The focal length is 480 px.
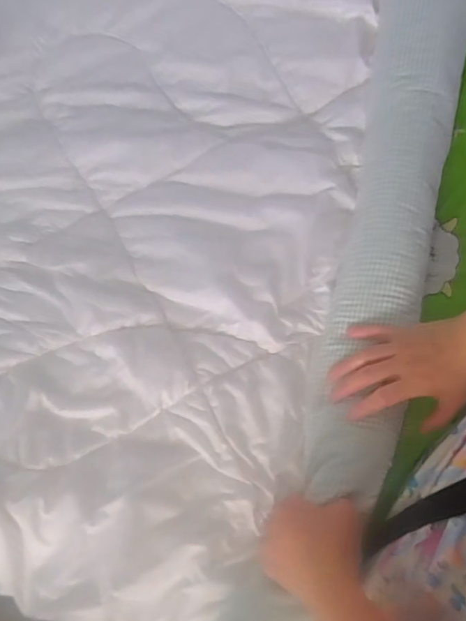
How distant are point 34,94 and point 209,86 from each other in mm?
251

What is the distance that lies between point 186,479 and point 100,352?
0.196 meters

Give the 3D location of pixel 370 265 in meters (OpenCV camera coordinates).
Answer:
(0.162, -0.044, 0.556)

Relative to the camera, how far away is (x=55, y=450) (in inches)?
22.97

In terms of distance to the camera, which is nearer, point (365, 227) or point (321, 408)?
point (321, 408)

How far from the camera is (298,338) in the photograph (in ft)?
1.972

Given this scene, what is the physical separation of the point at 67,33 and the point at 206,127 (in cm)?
25.0

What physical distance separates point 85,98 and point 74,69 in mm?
48

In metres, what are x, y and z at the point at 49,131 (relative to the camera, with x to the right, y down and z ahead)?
(-0.248, -0.235, 0.774)

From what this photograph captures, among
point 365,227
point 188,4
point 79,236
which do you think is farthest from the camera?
point 188,4

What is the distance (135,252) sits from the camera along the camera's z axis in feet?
2.222

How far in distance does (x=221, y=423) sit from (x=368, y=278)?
0.240m

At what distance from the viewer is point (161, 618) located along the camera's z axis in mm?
479

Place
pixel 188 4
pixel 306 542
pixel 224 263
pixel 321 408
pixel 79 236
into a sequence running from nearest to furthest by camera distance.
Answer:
1. pixel 306 542
2. pixel 321 408
3. pixel 224 263
4. pixel 79 236
5. pixel 188 4

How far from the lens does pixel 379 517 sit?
1.594ft

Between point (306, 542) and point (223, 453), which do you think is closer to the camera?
point (306, 542)

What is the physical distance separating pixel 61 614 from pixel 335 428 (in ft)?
1.164

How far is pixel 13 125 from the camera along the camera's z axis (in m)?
0.784

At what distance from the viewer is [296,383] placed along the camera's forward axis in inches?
22.62

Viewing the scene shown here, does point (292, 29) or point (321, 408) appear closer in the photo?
point (321, 408)

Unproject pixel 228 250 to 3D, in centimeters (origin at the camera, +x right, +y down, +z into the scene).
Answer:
(0.0, -6.6, 64.5)

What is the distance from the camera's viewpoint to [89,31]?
814 millimetres

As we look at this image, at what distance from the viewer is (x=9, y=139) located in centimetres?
77.4
